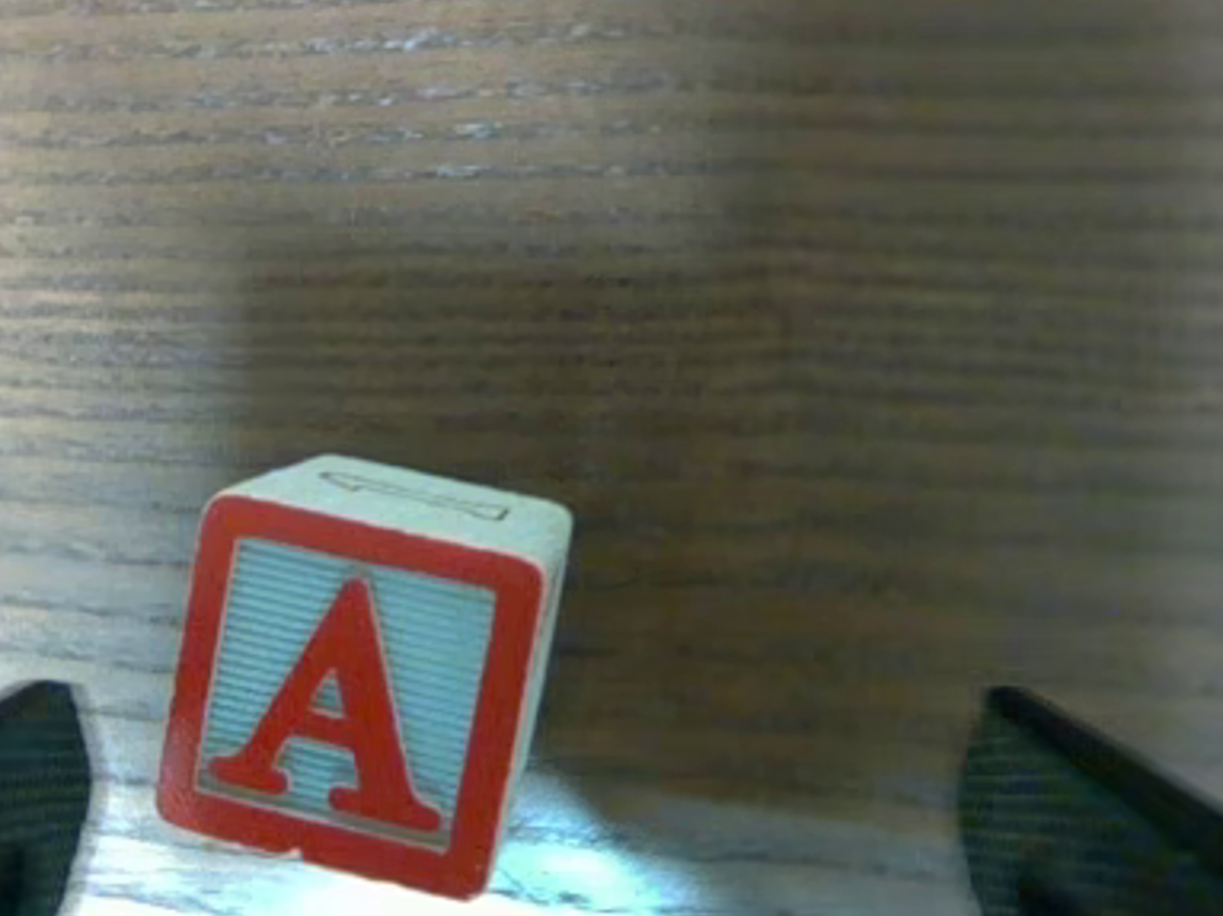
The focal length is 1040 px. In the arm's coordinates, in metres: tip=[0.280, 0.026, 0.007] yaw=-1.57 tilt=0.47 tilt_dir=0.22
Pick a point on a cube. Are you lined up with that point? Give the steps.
Cube: at (375, 579)
Going straight down, the gripper lands at: (505, 742)
Offset right in the image ≈ -0.010 m
Offset up in the image ≈ 0.017 m
Image right, in the arm's axes = (cos(yaw), sin(yaw)) = (cos(-1.57), sin(-1.57)) = (0.001, -1.000)
Image up, in the arm's axes = (-sin(yaw), cos(yaw)) = (1.000, 0.001)
Move = offset right × image right + offset up × image up = -0.010 × (0.001, -1.000) + 0.017 × (1.000, 0.001) = (0.017, 0.010) m
Target = tip + move = (0.280, 0.026) + (0.017, 0.010) = (0.297, 0.036) m
Distance to move = √(0.017² + 0.010²) = 0.01972 m
Lined up (within 0.02 m)? 0.01972 < 0.02, so yes
